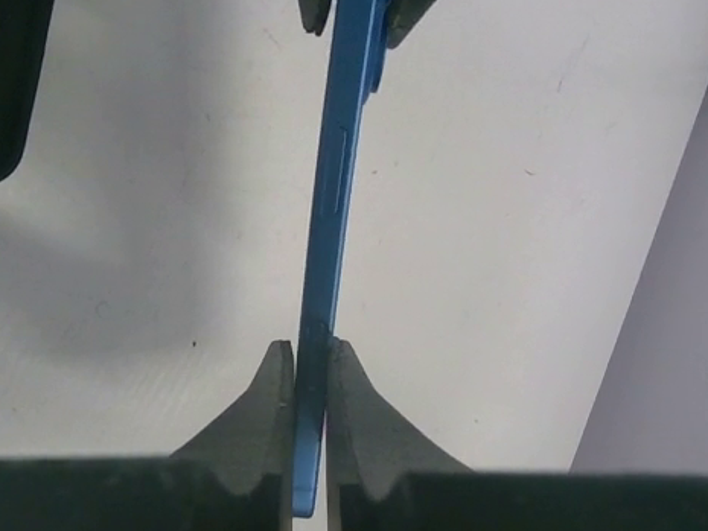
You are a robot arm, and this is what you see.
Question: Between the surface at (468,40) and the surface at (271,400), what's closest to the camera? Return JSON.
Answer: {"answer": "surface at (271,400)"}

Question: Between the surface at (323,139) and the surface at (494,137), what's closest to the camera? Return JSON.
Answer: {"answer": "surface at (323,139)"}

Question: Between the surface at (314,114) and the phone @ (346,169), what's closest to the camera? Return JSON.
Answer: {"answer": "phone @ (346,169)"}

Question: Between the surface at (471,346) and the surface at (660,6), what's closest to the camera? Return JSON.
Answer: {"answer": "surface at (471,346)"}

